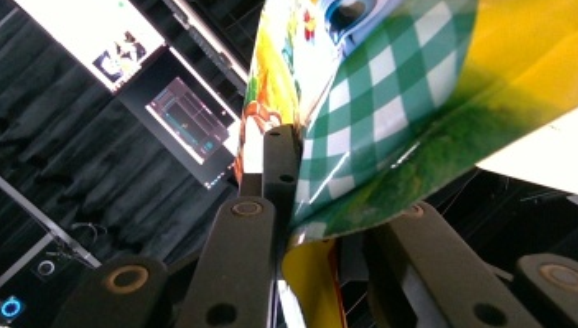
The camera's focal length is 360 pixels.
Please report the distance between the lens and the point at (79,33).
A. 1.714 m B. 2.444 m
A. 1.714 m
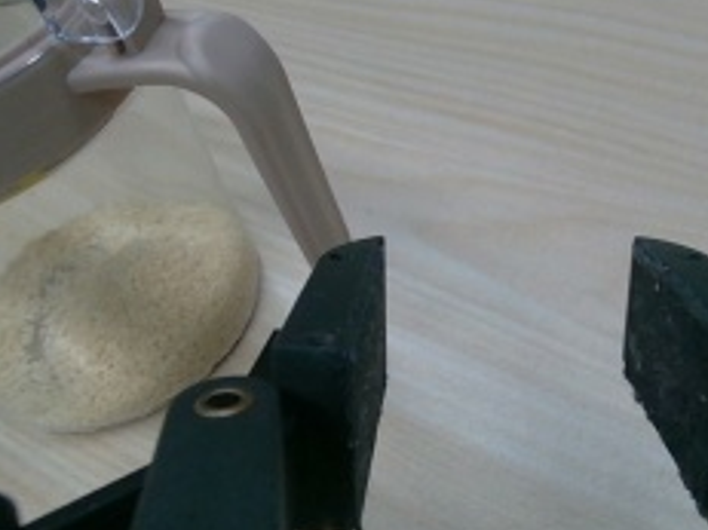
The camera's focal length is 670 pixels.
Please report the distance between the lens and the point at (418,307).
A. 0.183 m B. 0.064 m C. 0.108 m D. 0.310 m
A. 0.183 m
